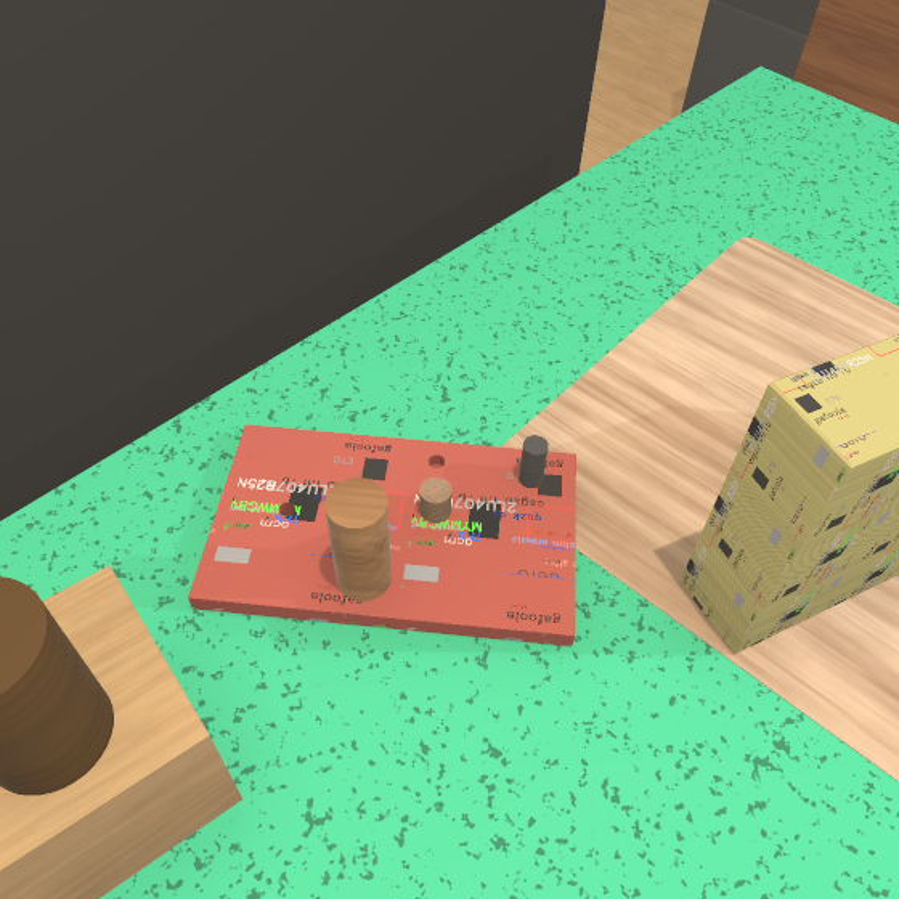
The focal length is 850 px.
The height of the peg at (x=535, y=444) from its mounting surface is 0.03 m.
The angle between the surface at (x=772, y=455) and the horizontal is 90°.
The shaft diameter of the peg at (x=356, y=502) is 0.03 m.
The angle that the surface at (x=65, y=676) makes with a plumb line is 0°.
